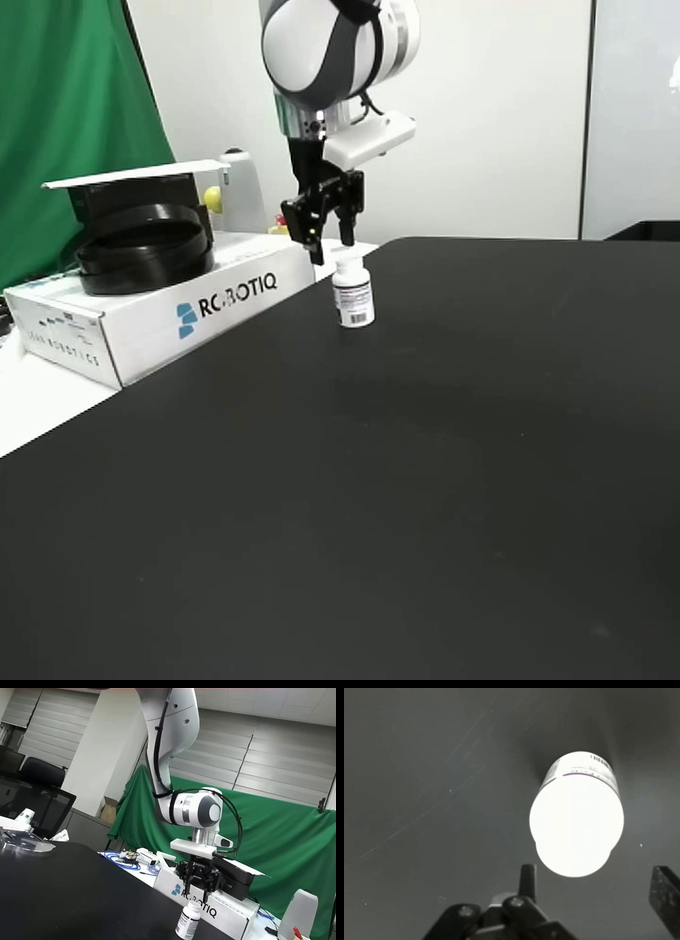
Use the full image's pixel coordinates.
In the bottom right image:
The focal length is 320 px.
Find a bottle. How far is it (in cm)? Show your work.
Position in the image: (577, 812)
Edge pixels: (537, 795), (621, 835)
Size in pixels = √((621 - 537)² + (835 - 795)²) = 93 px
Physical size ≈ 5.3 cm
Distance = focal length × physical size / size in pixels = 320 × 5.3 / 93 = 18.2 cm
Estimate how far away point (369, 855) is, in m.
0.319
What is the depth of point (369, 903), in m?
0.352
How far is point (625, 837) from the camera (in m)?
0.270
